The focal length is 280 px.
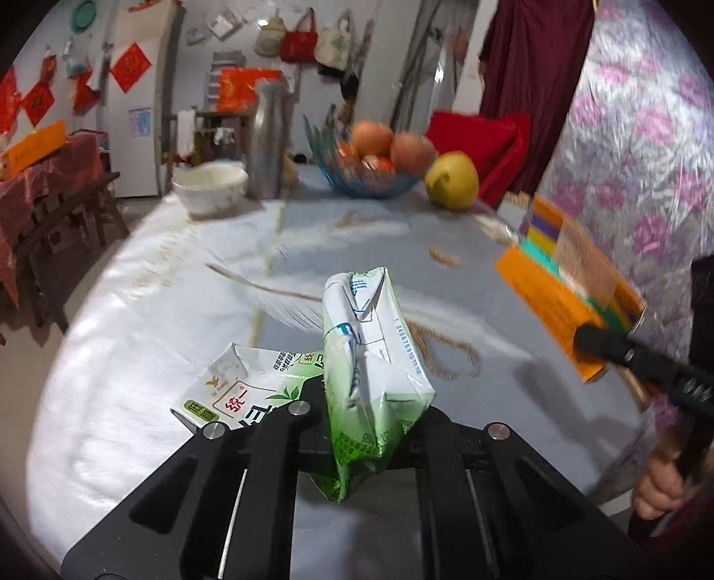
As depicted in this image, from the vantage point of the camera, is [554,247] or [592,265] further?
[554,247]

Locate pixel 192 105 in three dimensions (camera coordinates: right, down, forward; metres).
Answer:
(-1.389, -1.513, 1.632)

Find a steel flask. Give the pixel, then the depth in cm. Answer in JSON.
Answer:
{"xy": [267, 142], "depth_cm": 38.9}

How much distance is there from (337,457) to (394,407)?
2.1 cm

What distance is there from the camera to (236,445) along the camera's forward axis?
0.063 m

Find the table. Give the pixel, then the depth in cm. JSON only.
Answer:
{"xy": [133, 321], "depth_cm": 19.5}

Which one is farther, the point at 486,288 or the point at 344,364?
the point at 486,288

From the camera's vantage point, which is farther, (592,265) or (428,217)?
(428,217)

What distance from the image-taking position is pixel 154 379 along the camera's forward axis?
16.3 cm

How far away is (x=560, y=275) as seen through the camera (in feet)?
0.480

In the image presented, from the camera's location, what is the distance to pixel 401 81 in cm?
179.3

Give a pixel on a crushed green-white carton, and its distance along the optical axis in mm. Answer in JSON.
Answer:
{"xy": [371, 357], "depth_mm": 71}

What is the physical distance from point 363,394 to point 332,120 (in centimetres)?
247.6

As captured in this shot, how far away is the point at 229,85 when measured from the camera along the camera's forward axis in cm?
138.6

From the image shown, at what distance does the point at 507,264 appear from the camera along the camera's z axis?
0.166m

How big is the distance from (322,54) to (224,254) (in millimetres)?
2171

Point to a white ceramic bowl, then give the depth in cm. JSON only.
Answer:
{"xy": [210, 187], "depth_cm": 32.0}

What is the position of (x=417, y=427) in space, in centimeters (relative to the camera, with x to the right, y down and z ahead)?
(1.8, 4.2, 7.4)

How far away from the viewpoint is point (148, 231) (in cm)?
30.9

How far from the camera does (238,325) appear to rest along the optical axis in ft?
0.746

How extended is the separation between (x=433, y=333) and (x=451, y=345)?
23 millimetres
